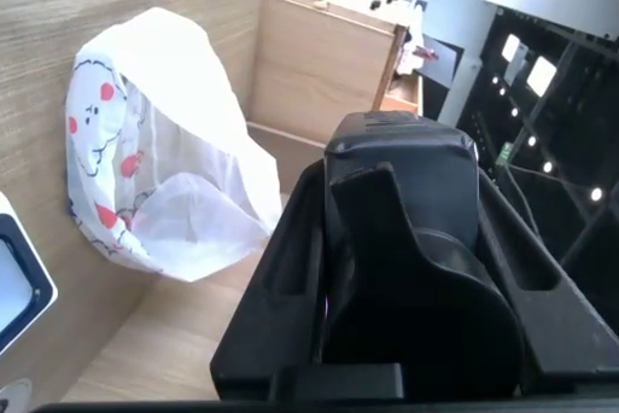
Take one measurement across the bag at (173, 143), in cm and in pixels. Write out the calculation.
Real span ≈ 19.1 cm
Endpoints: (70, 201), (239, 108)
Span in the image = √((239 − 70)² + (201 − 108)²) = 193 px
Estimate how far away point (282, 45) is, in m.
0.75
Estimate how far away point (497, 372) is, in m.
0.07
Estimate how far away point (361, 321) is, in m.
0.07
